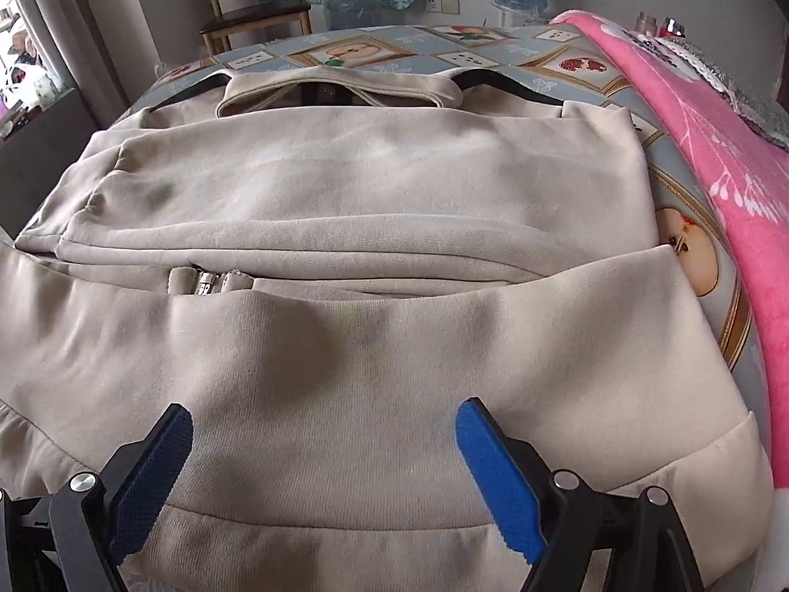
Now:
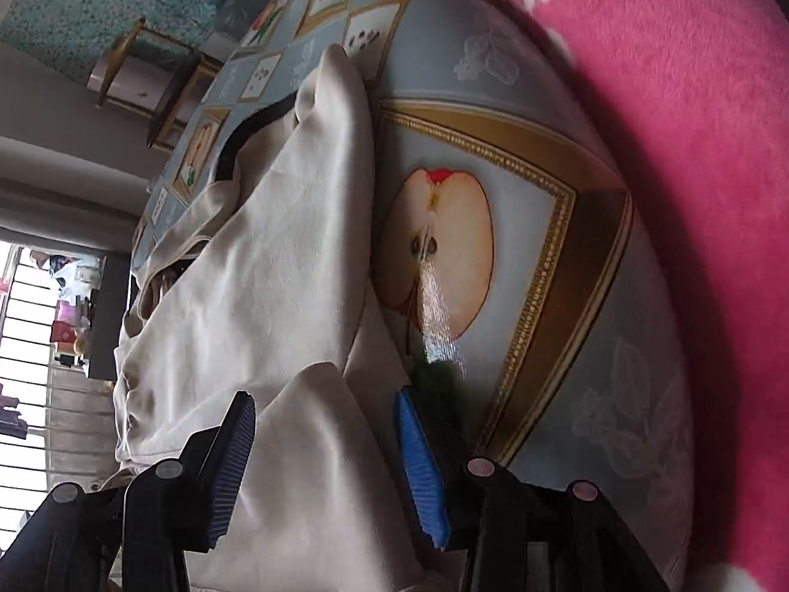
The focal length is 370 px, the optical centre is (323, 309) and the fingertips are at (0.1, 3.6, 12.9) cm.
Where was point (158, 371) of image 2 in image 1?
[208, 170]
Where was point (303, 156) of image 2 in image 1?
[581, 137]
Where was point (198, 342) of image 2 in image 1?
[367, 166]
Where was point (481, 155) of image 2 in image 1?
[712, 232]
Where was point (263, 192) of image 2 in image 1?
[527, 125]
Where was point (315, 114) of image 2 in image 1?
[593, 125]
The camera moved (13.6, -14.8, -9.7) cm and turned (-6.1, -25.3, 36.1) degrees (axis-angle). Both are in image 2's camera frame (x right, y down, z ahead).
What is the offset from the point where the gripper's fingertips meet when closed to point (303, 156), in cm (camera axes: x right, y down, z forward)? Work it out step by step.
In image 1: (581, 137)
Lens distortion: too large to triangulate
Depth by eye ≈ 18.8 cm
Right of the camera ≈ -1.1 cm
Down from the camera ≈ -8.3 cm
Offset = (right, down, depth) − fingertips = (-1.1, -8.3, 18.8) − (0.1, 3.6, 12.9) = (-1.2, -11.9, 5.9) cm
Is that point where the fingertips would close? no
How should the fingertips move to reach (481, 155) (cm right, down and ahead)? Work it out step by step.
In image 1: (712, 232)
Lens distortion: too large to triangulate
Depth by eye ≈ 11.0 cm
Right of the camera ≈ 5.4 cm
Down from the camera ≈ -5.3 cm
Offset = (right, down, depth) − fingertips = (5.4, -5.3, 11.0) − (0.1, 3.6, 12.9) = (5.3, -8.9, -1.9) cm
Is that point where the fingertips would close? no
